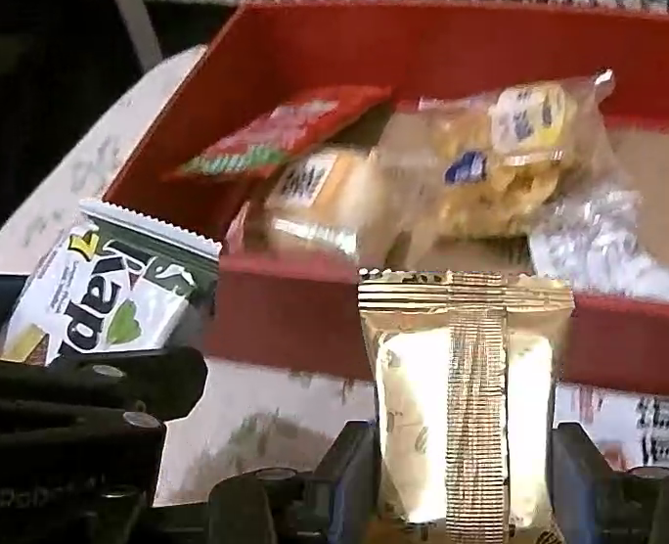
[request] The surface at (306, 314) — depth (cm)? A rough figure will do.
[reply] 27 centimeters
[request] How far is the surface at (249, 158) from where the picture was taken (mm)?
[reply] 320 millimeters
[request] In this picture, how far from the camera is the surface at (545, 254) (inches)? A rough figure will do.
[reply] 12 inches
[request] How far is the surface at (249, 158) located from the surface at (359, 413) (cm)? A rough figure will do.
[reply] 12 centimeters
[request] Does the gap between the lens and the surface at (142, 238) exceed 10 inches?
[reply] No
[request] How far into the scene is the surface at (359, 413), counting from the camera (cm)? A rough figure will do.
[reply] 29 centimeters
